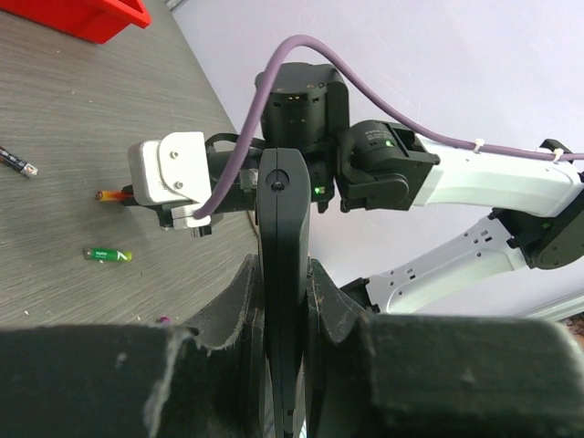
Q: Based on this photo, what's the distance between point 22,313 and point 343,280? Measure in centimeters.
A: 69.5 cm
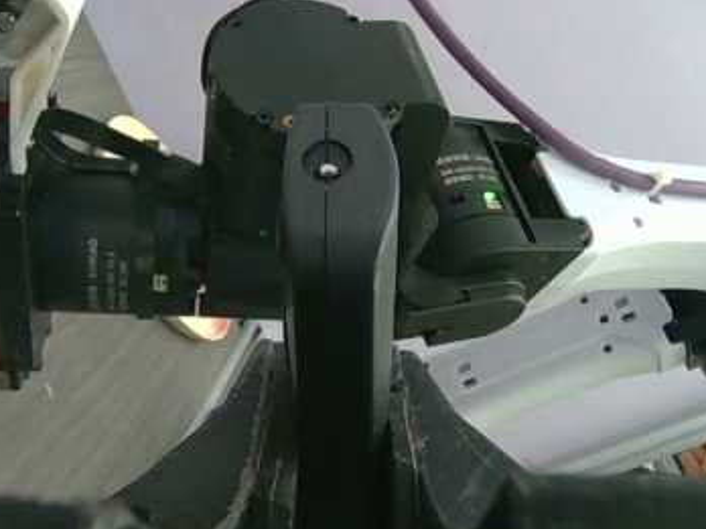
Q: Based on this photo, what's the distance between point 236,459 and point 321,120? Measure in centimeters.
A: 4.1 cm
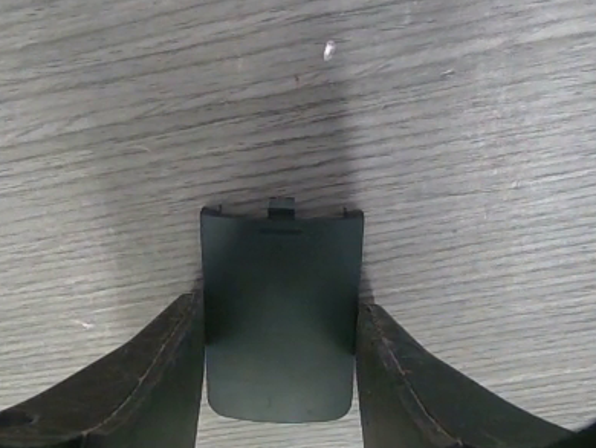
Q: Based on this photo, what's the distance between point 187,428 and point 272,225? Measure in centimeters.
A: 5.0 cm
